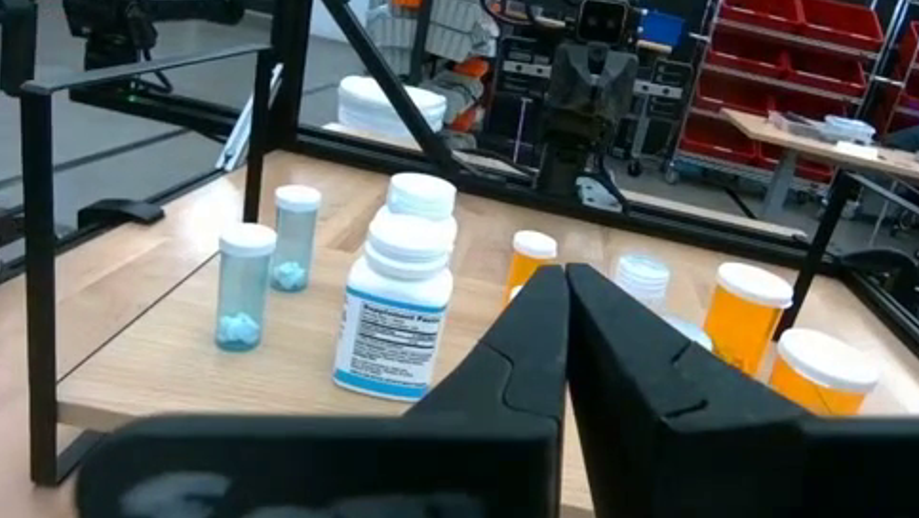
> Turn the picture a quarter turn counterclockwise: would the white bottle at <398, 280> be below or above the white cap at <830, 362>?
below
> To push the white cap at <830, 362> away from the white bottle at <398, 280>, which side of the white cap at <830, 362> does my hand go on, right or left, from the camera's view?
left
